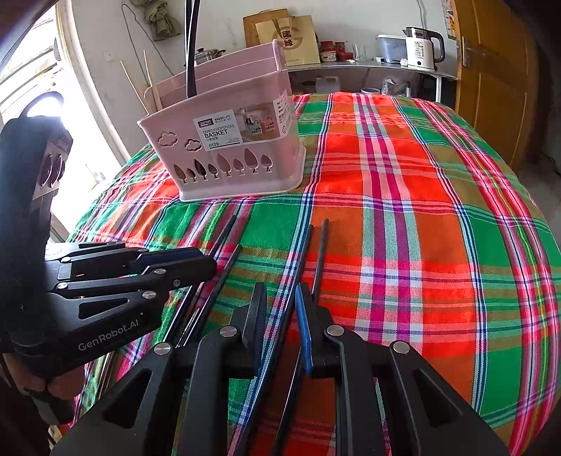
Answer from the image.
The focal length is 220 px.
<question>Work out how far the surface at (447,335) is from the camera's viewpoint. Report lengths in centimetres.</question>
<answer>approx. 8.7 cm</answer>
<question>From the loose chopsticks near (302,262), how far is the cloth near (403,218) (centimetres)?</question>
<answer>approx. 8.7 cm</answer>
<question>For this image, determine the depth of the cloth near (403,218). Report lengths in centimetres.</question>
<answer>approx. 14.7 cm</answer>
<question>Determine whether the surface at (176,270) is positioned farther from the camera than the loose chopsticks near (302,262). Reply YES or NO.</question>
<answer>NO</answer>
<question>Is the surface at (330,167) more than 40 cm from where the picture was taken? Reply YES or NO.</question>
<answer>NO</answer>
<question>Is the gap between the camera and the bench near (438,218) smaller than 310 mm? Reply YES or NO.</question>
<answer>YES</answer>
